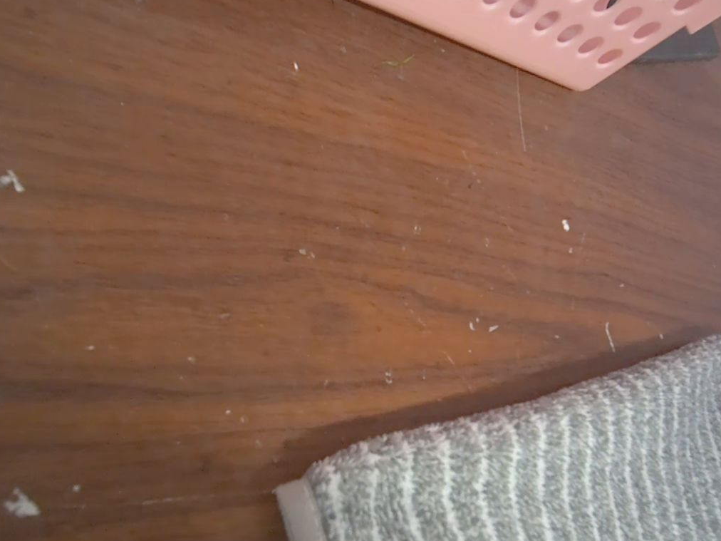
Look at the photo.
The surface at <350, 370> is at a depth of 14.1 centimeters.
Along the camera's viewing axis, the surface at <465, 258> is 18.0 centimeters out.
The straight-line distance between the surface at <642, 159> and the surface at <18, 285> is 28.5 centimeters.
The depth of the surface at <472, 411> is 16.1 centimeters.
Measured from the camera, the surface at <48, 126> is 11.9 centimeters away.
